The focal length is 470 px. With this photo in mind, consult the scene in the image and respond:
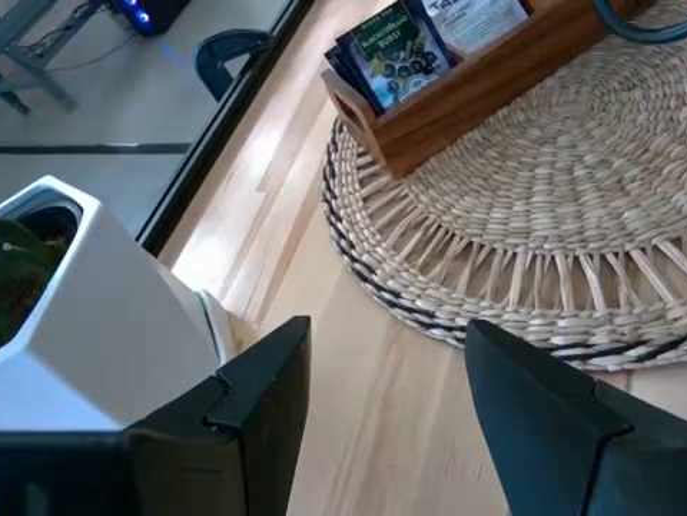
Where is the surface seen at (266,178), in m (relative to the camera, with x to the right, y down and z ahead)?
(-0.068, -0.070, 0.413)

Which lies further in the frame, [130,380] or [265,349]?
[130,380]

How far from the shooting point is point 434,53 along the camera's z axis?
0.324m

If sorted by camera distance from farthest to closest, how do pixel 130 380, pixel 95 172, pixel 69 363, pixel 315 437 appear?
pixel 95 172
pixel 315 437
pixel 130 380
pixel 69 363

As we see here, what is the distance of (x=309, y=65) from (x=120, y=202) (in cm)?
202.4

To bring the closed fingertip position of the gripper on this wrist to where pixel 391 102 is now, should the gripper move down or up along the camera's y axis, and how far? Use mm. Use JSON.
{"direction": "up", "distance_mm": 128}

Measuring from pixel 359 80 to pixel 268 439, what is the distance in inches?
11.82

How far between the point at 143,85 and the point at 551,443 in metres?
3.274

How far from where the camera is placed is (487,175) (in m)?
0.310

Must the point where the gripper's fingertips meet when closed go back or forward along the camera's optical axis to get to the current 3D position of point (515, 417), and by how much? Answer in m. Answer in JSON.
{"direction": "back", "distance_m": 0.028}

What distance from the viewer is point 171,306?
260 millimetres

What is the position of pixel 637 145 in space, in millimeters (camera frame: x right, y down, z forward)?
(179, -69, 276)

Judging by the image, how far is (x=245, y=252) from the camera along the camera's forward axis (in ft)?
1.212

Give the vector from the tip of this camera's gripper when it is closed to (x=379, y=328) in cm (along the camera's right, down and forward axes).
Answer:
(1.0, 2.3, 17.4)

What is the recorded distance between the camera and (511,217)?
0.929 feet

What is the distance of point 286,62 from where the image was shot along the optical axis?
0.517 meters

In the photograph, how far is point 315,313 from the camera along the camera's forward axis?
31.0 centimetres

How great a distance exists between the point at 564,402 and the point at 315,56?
0.495 m

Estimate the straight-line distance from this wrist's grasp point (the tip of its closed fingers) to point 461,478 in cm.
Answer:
14.7

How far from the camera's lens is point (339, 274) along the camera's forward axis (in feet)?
1.051

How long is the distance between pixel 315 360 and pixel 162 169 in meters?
2.206

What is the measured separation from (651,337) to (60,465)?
0.246m

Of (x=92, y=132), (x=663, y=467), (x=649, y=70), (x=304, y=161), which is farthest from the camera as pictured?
(x=92, y=132)

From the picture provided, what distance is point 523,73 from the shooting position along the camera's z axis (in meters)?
0.330

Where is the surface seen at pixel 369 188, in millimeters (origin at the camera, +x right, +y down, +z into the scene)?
(20, -52, 347)

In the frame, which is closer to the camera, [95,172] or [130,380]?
[130,380]

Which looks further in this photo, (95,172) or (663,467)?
(95,172)
